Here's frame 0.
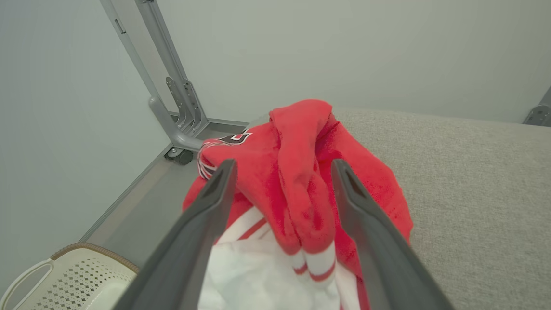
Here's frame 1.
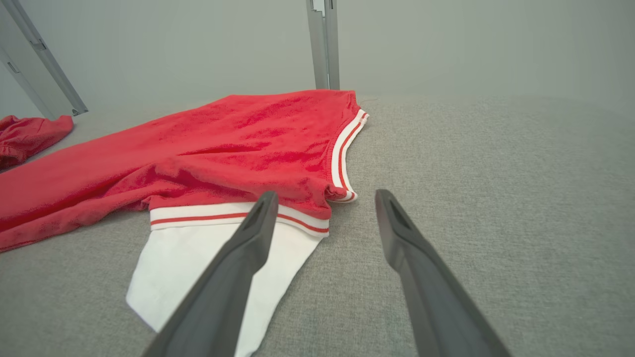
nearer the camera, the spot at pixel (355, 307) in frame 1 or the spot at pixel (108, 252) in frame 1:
The spot at pixel (355, 307) in frame 1
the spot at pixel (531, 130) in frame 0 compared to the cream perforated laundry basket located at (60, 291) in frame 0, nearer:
The spot at pixel (531, 130) in frame 0
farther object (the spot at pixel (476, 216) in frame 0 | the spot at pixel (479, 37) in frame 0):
The spot at pixel (479, 37) in frame 0
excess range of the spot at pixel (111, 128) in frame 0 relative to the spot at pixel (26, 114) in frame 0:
16 centimetres
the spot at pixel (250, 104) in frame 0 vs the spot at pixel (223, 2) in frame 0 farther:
The spot at pixel (250, 104) in frame 0
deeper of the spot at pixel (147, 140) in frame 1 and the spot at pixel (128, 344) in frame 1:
The spot at pixel (147, 140) in frame 1
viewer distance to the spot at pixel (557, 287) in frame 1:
15 centimetres
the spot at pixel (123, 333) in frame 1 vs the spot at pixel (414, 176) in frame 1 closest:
The spot at pixel (123, 333) in frame 1
